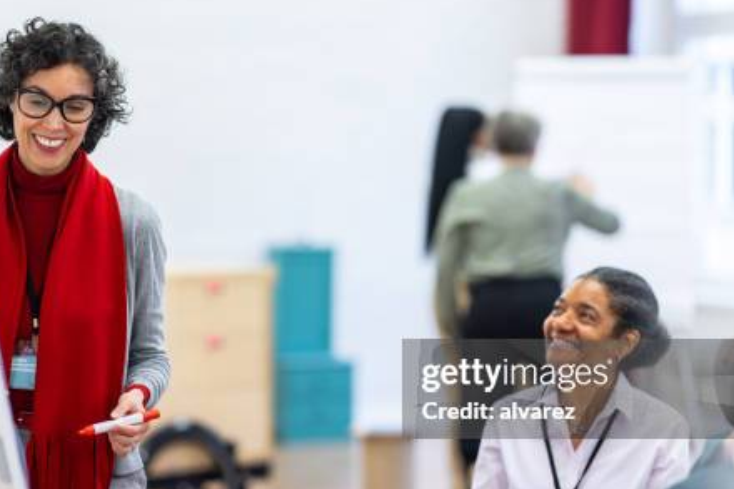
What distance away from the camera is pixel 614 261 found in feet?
23.3

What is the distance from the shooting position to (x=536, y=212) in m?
5.06

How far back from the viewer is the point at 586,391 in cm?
247

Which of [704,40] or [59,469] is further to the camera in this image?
[704,40]

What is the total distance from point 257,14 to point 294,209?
0.96 m

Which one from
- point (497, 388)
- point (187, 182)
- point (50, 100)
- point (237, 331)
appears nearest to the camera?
point (50, 100)

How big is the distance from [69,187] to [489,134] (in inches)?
147

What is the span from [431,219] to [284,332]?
208 centimetres

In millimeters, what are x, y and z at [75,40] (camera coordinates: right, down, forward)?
(-396, -277, 2188)

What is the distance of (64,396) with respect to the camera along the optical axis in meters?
2.17

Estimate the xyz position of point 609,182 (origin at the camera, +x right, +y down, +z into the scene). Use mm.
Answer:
(1073, -273, 7185)

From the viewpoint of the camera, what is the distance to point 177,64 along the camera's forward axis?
7.64 meters

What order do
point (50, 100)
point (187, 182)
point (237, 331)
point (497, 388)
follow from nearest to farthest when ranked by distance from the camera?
point (50, 100), point (497, 388), point (237, 331), point (187, 182)

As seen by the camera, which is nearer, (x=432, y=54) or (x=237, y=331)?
(x=237, y=331)

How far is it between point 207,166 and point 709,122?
8.02 ft

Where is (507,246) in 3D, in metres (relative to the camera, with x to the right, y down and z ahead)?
(0.44, 0.01, 5.05)

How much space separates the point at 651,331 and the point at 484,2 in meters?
5.96

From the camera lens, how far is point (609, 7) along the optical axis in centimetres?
822

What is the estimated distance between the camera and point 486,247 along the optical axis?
509cm

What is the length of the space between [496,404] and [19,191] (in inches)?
32.1

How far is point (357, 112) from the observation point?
26.3ft

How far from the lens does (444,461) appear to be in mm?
7230

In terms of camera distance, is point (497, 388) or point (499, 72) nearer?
point (497, 388)
